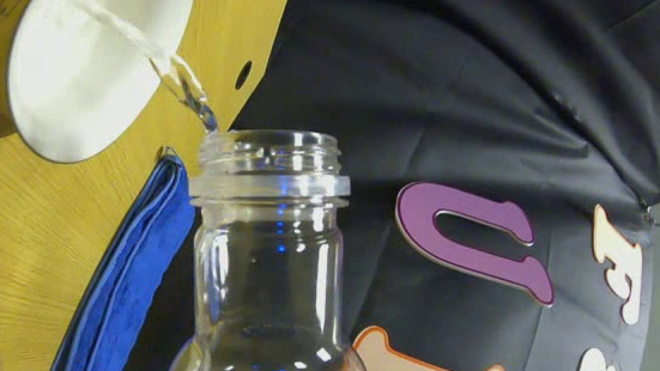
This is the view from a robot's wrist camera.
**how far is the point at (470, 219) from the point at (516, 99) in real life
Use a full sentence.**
The direct distance between the point at (516, 99) and the point at (470, 219) works out to 37.7 centimetres.

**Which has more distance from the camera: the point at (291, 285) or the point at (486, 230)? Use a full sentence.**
Comparing how far the point at (486, 230) and the point at (291, 285) are from the camera, the farther is the point at (486, 230).

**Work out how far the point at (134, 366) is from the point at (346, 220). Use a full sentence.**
A straight line from the point at (134, 366) to the point at (346, 220) would be 43.1 centimetres long.

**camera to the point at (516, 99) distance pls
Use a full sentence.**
The distance between the lens and the point at (516, 99) is 83.1 centimetres.

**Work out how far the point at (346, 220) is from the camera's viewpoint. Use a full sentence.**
The z-distance from the camera to the point at (346, 220) is 64.9 centimetres.

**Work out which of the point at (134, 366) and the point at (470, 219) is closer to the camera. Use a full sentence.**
Between the point at (134, 366) and the point at (470, 219), the lens is nearest to the point at (134, 366).

